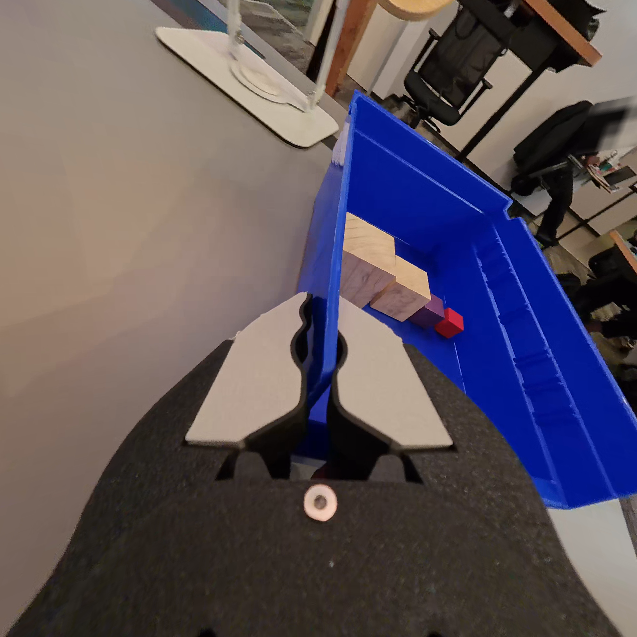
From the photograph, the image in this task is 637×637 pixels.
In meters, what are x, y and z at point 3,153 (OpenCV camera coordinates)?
(-0.203, -0.106, 0.172)

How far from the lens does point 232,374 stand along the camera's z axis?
8.0 cm

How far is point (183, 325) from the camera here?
171mm

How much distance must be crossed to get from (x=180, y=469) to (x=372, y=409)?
0.047m

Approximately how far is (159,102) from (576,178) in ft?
15.641

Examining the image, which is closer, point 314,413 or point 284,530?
point 284,530

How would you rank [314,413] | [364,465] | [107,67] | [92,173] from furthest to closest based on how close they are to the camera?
[107,67] → [92,173] → [314,413] → [364,465]

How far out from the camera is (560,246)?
397.7 cm

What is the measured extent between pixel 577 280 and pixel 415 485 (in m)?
2.533

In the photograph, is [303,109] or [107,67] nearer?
[107,67]

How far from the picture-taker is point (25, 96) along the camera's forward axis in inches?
7.90

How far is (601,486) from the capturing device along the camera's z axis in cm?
16.6

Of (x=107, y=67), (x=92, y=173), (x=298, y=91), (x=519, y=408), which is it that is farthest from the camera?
(x=298, y=91)

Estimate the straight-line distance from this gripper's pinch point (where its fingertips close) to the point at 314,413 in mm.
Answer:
77

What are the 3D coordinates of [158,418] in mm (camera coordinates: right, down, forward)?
(-40, 25, 68)

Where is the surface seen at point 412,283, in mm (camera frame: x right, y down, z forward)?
(84, -31, 238)

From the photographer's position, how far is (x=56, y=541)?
0.106 metres

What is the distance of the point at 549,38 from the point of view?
1.038 meters

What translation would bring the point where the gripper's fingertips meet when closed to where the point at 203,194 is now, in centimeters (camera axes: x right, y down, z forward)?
(-10.2, -9.8, 9.1)

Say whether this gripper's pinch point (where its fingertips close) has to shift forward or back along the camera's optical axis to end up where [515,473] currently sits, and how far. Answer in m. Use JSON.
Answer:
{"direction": "back", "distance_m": 0.085}

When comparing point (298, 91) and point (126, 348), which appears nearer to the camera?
point (126, 348)

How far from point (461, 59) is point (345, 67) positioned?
90.9 cm

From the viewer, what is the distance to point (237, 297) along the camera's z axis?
0.199 metres

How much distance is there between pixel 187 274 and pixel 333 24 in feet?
1.143

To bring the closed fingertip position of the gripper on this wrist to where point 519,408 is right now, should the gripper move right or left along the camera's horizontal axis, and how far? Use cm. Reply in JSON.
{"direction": "right", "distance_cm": 16.3}

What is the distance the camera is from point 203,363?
0.276 feet

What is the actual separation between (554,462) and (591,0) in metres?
4.600
